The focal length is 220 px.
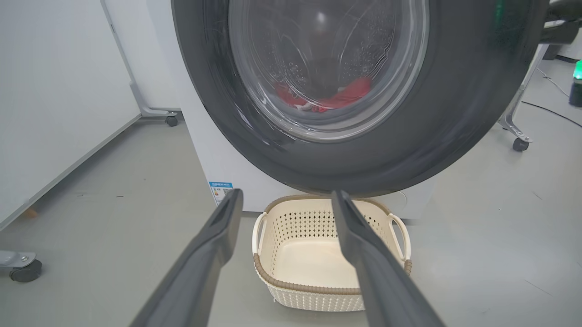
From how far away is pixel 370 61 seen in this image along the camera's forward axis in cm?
41.5

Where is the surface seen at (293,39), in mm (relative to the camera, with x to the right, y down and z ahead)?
(4, -262, 421)

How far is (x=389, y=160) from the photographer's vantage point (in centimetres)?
43.2

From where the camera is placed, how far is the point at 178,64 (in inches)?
16.55

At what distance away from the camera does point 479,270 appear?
52.0cm

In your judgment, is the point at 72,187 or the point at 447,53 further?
the point at 72,187

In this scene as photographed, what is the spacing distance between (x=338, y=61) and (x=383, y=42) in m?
0.09

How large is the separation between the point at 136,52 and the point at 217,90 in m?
0.96

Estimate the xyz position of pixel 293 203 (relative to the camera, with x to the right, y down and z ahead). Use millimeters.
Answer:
(6, 71, 543)

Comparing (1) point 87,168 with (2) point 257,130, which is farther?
(1) point 87,168

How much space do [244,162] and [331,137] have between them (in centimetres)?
22.8

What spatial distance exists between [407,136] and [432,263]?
34.8 centimetres

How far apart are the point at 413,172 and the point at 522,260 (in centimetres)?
43.6

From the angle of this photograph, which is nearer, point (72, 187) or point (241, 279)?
point (241, 279)

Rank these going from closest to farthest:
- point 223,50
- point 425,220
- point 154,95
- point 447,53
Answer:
point 447,53 → point 223,50 → point 425,220 → point 154,95

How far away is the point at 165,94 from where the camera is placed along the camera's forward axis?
114.7 centimetres

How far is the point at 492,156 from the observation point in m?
0.90

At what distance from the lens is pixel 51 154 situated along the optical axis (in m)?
0.76

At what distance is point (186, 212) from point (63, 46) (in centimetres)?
79.1

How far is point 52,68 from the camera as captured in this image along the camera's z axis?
0.74 meters

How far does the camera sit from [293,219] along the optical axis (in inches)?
22.41

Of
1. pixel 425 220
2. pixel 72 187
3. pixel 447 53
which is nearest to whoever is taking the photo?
pixel 447 53

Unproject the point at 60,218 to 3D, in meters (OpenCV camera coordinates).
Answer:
(-0.774, 0.146, 0.700)
